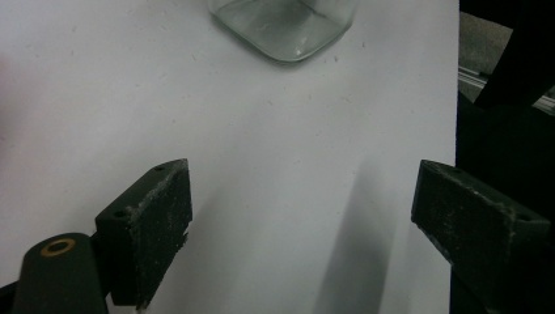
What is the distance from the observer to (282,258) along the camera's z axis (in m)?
0.107

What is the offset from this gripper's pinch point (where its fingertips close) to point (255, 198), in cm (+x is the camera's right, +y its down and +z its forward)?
(-1.9, 0.9, 0.4)

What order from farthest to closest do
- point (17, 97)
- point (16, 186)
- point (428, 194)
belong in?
1. point (17, 97)
2. point (16, 186)
3. point (428, 194)

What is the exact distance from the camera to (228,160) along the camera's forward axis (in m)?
0.125

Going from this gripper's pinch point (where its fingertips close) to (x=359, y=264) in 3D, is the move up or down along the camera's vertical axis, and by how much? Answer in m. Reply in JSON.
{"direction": "down", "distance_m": 0.034}

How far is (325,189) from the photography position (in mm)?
123

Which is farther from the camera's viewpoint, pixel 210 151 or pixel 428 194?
pixel 210 151

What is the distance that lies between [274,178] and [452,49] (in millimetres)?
156

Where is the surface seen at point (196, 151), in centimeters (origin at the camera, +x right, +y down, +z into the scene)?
(-3.5, -0.3, 12.5)

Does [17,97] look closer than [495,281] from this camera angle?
No

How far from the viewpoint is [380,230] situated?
117 mm

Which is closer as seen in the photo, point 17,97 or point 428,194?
point 428,194

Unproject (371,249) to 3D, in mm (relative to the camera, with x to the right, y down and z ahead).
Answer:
(37, 37, 112)

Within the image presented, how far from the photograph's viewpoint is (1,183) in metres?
0.108

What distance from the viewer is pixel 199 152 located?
12.5 cm

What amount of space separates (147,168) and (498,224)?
11.8 centimetres

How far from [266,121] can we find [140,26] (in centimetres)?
9.6

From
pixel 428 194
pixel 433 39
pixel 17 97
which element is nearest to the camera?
pixel 428 194

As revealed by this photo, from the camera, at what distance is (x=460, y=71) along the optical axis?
1.188 m

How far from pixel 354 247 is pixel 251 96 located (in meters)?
0.086

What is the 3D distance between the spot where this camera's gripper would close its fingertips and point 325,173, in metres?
0.018

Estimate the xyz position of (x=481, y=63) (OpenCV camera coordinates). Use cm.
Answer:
(90.5, -41.8, 125.4)

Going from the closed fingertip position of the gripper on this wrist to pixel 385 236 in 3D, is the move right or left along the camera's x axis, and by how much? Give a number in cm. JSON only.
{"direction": "right", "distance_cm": 3.5}

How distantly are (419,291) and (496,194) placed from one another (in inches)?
2.23

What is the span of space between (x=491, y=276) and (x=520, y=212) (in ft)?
0.051

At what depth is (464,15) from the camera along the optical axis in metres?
1.414

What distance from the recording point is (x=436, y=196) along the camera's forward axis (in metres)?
0.079
